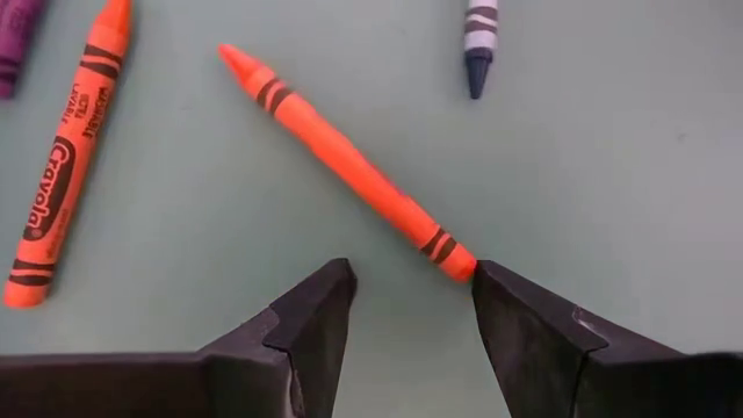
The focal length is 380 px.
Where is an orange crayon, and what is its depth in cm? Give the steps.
Pixel: (331, 146)
Edges: (220, 46), (470, 273)
Span in pixels = sqrt((470 - 220)^2 + (273 - 46)^2) = 338 px
True span ≈ 8.8 cm
Distance from the camera = focal length * true span / span in pixels = 380 * 8.8 / 338 = 9.9 cm
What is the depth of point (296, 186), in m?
0.100
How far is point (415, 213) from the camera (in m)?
0.098
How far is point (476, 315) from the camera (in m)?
0.102
